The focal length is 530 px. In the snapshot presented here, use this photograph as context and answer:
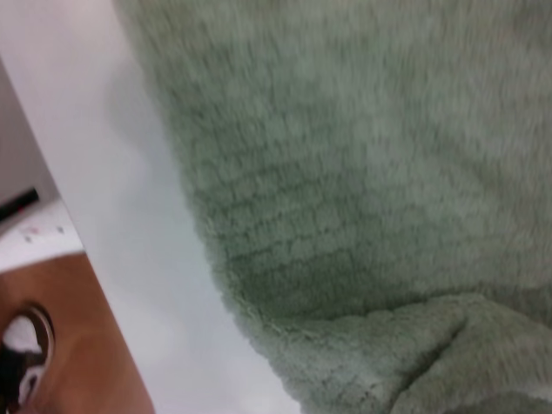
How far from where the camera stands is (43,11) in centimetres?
17.7

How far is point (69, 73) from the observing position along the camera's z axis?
0.601 ft

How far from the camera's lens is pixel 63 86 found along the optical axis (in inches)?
7.28

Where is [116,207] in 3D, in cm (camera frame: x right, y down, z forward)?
(-6.0, 0.0, 19.8)

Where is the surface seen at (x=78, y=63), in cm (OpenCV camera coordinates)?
(-6.7, -4.9, 18.2)

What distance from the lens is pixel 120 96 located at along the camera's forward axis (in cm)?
18.3

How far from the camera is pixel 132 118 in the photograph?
186mm

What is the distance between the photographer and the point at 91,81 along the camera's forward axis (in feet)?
0.600

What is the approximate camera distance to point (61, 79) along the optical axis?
184 millimetres

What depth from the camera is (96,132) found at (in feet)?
0.621

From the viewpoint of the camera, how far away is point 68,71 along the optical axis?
0.183m
